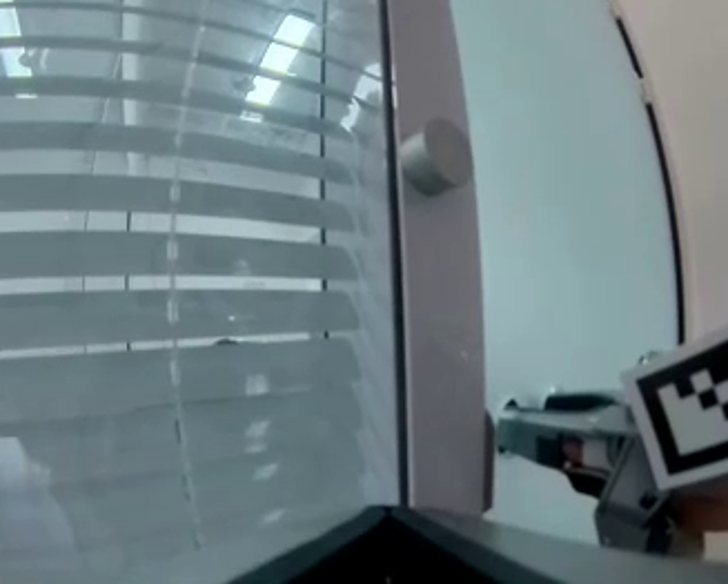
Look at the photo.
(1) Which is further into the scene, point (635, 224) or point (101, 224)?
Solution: point (635, 224)
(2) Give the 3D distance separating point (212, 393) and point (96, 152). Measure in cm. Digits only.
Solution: 8.8
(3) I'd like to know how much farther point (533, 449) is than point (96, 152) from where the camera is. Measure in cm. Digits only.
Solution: 9.8
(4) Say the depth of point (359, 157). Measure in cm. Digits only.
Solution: 14.6
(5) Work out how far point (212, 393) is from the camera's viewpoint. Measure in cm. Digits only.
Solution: 10.4
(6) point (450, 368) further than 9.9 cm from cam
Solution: Yes.
